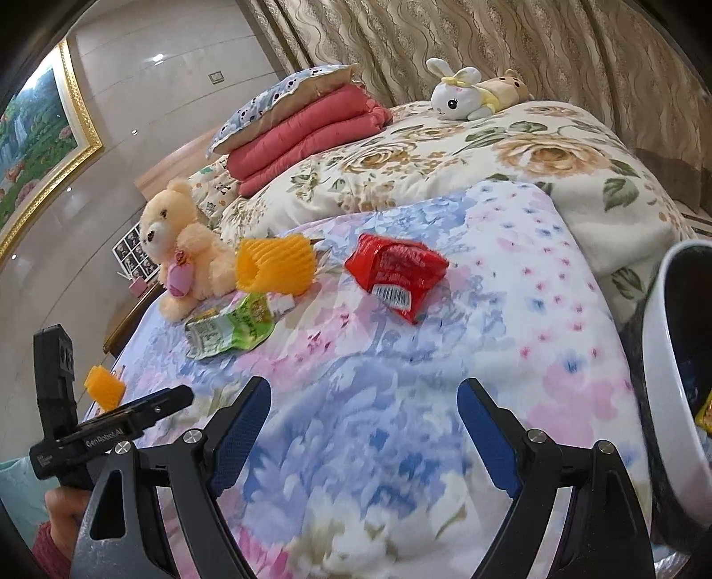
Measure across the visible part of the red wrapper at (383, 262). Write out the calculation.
True size ≈ 6.8 cm
Edges: (356, 246), (430, 292)
Size in the image = sqrt((430 - 356)^2 + (292 - 246)^2) = 87 px
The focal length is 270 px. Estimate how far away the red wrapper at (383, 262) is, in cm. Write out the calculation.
Depth = focal length * true size / size in the image = 270 * 6.8 / 87 = 21.1 cm
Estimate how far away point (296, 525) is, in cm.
11.6
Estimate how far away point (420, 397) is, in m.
0.153
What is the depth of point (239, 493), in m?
0.144
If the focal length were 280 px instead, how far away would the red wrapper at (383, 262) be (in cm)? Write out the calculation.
Depth = focal length * true size / size in the image = 280 * 6.8 / 87 = 21.9 cm
